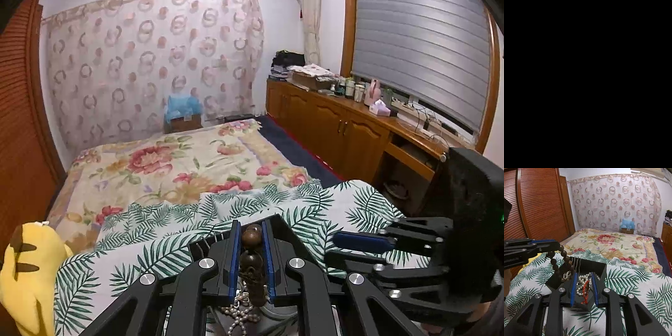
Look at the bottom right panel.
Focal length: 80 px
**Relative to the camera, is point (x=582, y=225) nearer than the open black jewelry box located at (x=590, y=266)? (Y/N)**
N.

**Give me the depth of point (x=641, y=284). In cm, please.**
18.8 cm.

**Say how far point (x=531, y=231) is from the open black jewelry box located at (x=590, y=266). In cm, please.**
87.6 cm.

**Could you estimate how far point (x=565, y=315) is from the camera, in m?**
0.149 m.

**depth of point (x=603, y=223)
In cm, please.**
196.5 cm.

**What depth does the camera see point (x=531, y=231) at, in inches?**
29.0 in.

